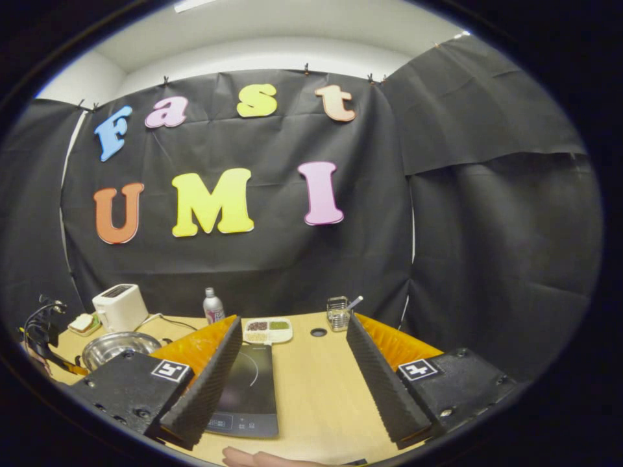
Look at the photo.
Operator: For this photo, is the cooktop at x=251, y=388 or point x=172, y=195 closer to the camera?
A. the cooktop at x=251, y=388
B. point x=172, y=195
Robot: A
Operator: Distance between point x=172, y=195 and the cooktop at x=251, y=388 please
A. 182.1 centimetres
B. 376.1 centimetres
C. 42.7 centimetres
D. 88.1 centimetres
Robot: D
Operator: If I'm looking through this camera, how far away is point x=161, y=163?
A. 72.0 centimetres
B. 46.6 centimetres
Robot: A
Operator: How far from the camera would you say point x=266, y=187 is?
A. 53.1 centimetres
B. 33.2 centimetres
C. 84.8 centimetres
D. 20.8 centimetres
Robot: C
